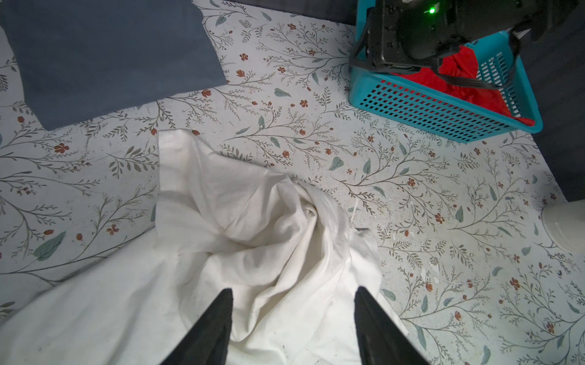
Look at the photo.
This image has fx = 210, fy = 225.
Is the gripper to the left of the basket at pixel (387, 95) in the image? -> Yes.
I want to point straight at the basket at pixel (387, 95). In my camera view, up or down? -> Up.
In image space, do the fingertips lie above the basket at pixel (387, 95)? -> No.
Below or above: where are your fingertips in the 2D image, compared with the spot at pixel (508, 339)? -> Above.
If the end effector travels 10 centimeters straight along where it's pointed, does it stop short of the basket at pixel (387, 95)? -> Yes.
